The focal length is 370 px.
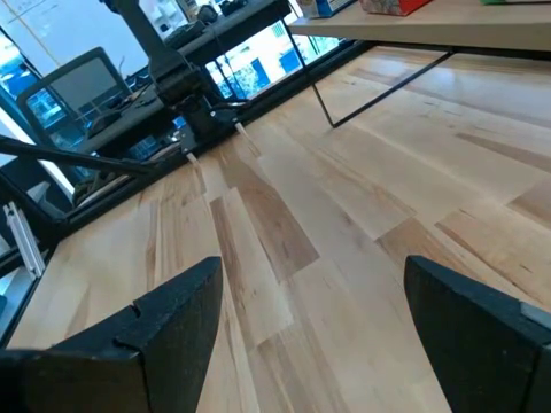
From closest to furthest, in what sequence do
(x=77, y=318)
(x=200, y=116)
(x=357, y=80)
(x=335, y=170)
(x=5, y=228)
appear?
(x=335, y=170)
(x=77, y=318)
(x=357, y=80)
(x=200, y=116)
(x=5, y=228)

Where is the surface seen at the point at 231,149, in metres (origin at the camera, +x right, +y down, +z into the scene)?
(-0.078, -0.100, 0.658)

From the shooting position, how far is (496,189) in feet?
0.941

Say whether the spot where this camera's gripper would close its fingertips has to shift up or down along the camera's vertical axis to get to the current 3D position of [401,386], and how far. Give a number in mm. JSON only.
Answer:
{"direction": "down", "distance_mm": 84}

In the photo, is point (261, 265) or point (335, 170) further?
point (335, 170)

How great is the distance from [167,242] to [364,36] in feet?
1.156

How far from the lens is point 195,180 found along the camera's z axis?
622mm

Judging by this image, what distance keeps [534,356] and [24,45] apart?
3925mm

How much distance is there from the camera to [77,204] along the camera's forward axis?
0.830 meters

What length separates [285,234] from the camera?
379mm

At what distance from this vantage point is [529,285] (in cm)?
21.7

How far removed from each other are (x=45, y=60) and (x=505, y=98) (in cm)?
370.3

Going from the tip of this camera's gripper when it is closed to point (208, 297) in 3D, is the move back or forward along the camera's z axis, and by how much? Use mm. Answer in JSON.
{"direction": "back", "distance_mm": 18}

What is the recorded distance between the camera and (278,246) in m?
0.370

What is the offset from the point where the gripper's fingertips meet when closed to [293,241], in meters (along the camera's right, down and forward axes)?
(0.005, 0.016, 0.255)

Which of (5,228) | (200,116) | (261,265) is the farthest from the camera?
(5,228)

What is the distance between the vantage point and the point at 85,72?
1645mm

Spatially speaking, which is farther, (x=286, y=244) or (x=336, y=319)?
(x=286, y=244)

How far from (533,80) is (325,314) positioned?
0.326 meters

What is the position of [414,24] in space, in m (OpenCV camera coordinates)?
(0.083, -0.108, 0.217)

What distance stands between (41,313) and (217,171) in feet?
1.052

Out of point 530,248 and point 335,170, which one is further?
point 335,170

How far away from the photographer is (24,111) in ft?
5.364

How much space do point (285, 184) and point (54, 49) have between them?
347.5 cm

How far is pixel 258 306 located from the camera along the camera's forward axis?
1.036 feet

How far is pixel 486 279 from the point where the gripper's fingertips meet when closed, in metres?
0.176

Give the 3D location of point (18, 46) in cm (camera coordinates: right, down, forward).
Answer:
(-212.1, -132.3, 308.2)
